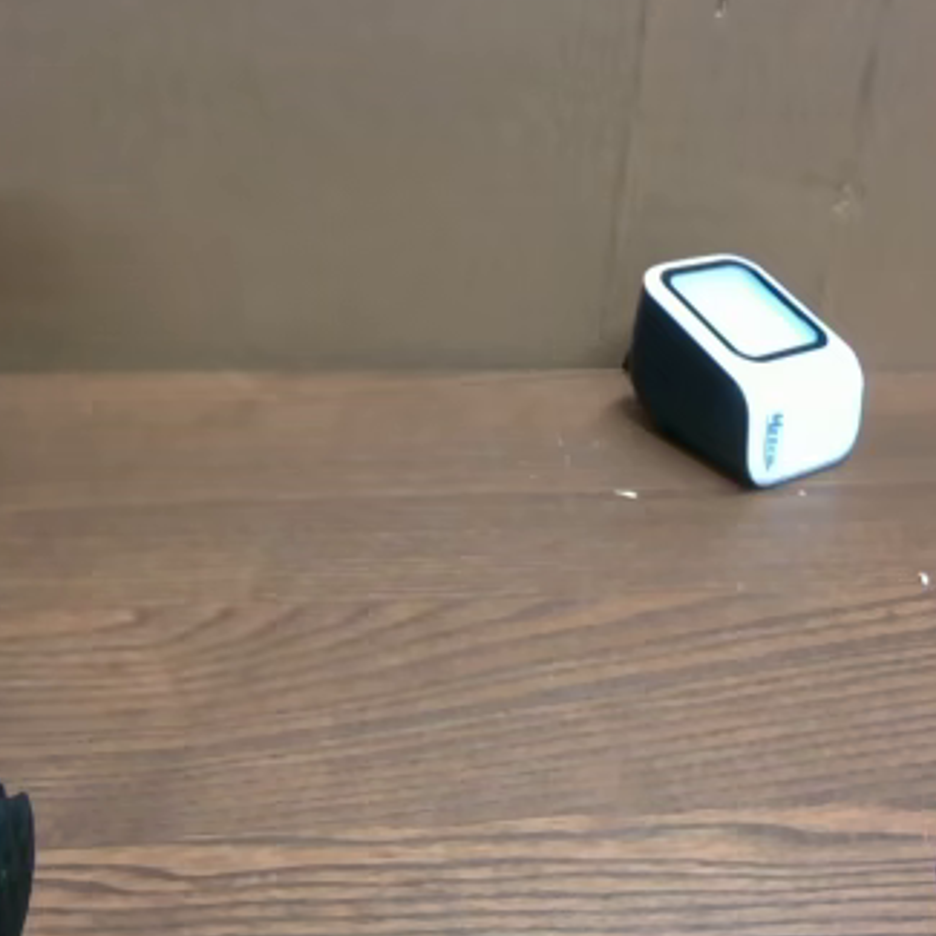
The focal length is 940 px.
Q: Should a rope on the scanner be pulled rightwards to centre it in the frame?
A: No
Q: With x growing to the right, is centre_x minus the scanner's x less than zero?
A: Yes
